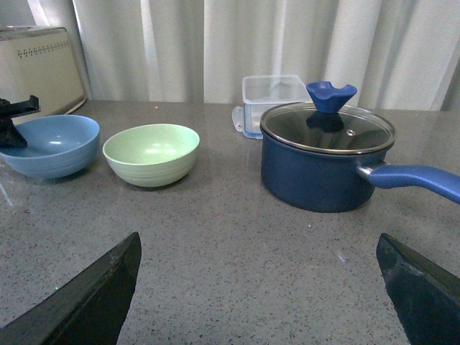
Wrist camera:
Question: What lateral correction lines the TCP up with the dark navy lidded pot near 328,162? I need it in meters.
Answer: Right 0.100m.

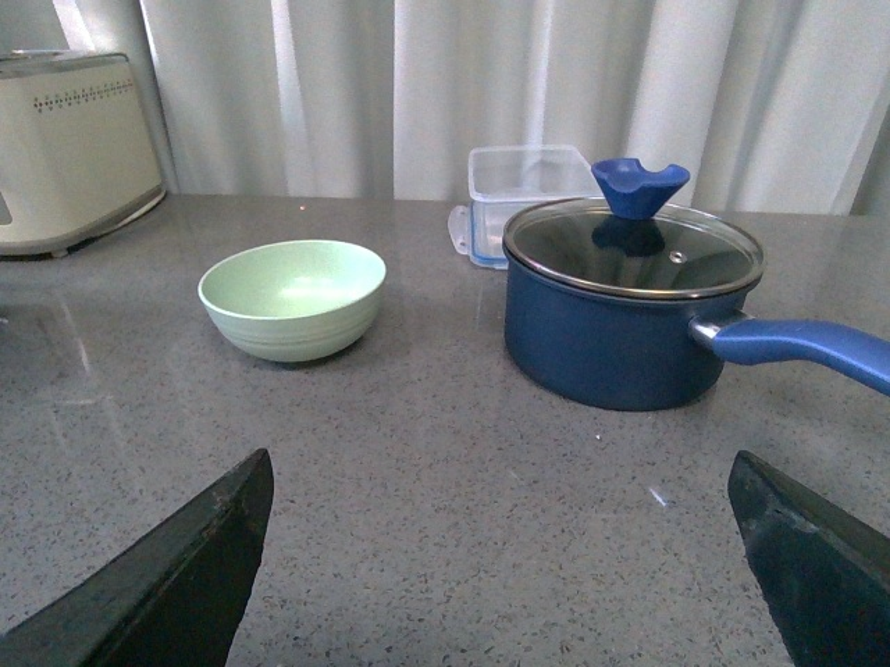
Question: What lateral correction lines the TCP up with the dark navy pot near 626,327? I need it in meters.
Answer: Right 0.098m.

